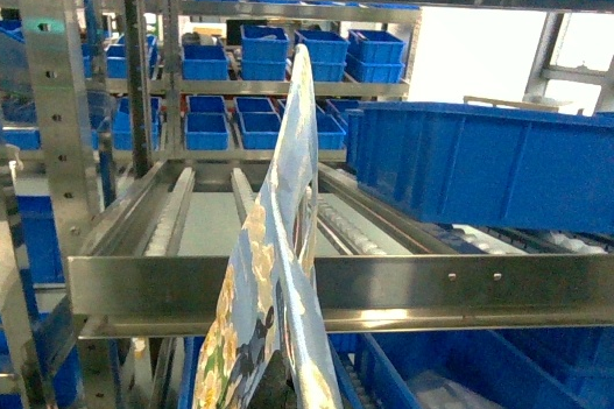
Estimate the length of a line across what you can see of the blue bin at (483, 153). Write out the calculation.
True size ≈ 17.1 cm
Edges: (479, 224), (486, 108)
Apparent size = sqrt((486 - 479)^2 + (224 - 108)^2) = 116 px
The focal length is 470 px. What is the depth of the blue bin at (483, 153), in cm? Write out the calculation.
Depth = focal length * true size / apparent size = 470 * 17.1 / 116 = 69.3 cm
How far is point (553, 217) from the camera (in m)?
0.719
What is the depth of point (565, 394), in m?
0.958
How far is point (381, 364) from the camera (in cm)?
109.8
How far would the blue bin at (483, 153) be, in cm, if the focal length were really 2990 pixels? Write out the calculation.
Depth = focal length * true size / apparent size = 2990 * 17.1 / 116 = 440.8 cm
